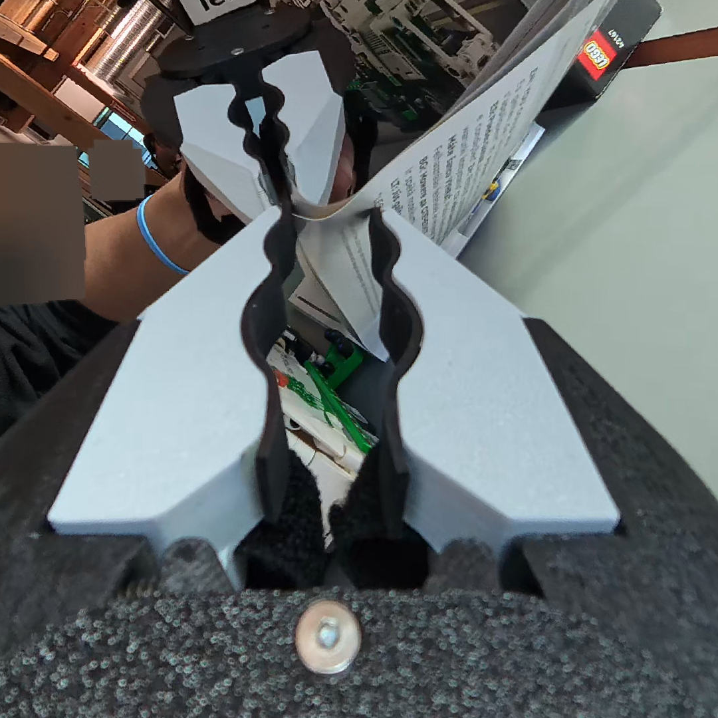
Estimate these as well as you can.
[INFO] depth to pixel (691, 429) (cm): 17
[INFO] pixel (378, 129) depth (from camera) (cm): 54
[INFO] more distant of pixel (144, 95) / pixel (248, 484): pixel (144, 95)
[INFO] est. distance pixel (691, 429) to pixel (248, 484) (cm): 15
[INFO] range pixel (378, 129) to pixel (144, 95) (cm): 37
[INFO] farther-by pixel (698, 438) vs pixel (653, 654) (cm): 11
